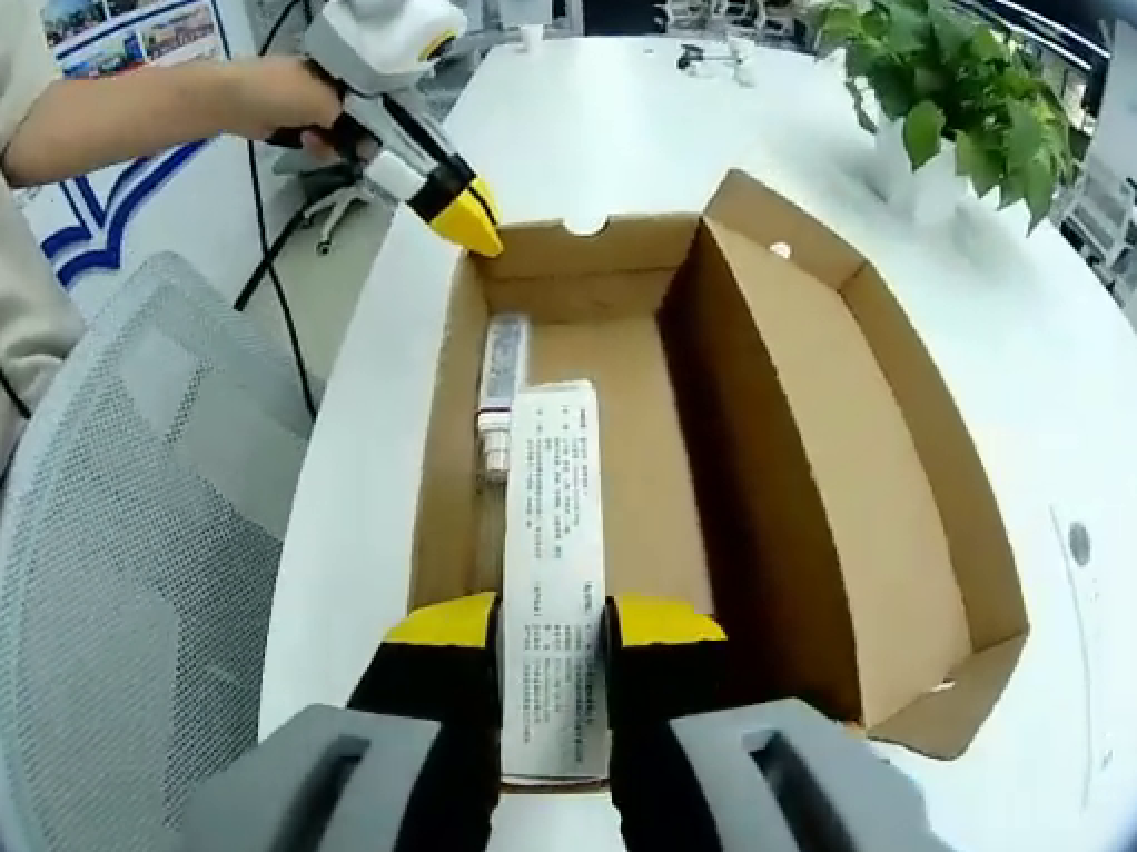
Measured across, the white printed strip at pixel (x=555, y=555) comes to 0.03 m.
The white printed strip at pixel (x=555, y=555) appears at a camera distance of 0.12 m.
